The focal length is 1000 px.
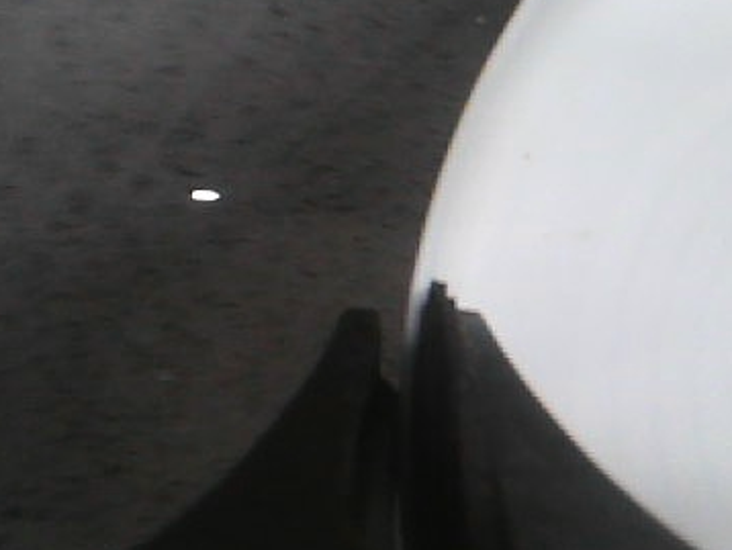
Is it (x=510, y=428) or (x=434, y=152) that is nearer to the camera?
(x=510, y=428)

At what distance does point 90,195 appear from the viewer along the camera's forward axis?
229 millimetres

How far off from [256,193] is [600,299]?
0.104 metres

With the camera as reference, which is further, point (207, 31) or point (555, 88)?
point (207, 31)

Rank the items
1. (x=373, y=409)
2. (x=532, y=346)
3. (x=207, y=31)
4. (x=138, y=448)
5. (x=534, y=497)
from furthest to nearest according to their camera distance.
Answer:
(x=207, y=31)
(x=138, y=448)
(x=532, y=346)
(x=373, y=409)
(x=534, y=497)

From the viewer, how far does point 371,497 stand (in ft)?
0.299

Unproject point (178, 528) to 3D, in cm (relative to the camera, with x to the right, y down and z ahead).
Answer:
(-1.4, 1.9, 7.8)

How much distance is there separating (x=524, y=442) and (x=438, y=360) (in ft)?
0.077

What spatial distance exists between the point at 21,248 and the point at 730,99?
149 mm

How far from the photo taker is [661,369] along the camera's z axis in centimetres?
16.7

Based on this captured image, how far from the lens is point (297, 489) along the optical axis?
0.273 feet

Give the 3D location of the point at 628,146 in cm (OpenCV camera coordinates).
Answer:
(4.5, -2.2, 16.8)

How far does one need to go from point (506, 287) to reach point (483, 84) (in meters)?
0.033

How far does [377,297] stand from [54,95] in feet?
0.292

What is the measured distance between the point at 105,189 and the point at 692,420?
13.6 centimetres

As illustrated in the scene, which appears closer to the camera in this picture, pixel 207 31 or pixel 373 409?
pixel 373 409

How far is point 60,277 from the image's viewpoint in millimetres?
223

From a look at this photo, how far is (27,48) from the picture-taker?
0.754ft

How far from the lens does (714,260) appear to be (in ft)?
0.555

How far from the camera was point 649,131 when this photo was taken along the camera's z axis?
0.553ft

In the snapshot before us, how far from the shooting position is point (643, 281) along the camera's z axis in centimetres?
16.7

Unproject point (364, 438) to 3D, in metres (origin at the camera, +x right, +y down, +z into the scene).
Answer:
(0.000, 0.015, 0.096)

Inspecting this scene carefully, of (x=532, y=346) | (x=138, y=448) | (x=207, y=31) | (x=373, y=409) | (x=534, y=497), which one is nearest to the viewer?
(x=534, y=497)
